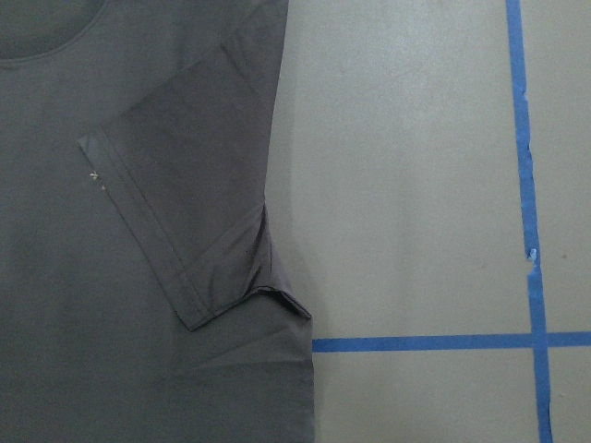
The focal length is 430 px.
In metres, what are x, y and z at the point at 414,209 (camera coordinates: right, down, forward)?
(0.085, -0.007, 0.311)

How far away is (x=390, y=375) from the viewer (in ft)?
0.994

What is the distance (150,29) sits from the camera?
339 millimetres

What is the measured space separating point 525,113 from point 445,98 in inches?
2.28

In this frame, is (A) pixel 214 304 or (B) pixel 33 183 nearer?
(A) pixel 214 304

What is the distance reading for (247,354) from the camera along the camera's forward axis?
0.310m

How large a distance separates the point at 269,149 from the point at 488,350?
8.39 inches

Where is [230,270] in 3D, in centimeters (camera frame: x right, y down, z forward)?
(-4.8, 3.7, 31.2)

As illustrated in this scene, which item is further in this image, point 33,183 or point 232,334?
point 33,183

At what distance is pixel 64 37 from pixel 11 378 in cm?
27.2

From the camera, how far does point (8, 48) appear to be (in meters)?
0.349

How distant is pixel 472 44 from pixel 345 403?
10.98 inches

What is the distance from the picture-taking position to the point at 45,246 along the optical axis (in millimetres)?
329

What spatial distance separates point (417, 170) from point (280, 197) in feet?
0.338

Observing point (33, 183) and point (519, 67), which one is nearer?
point (519, 67)

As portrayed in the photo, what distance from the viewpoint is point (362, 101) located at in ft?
1.052

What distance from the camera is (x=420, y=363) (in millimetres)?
302

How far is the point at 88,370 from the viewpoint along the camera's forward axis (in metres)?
0.318

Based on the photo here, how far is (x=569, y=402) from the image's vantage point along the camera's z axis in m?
0.291

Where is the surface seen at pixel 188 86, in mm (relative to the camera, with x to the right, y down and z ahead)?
(-84, -104, 332)

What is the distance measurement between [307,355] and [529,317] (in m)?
0.158
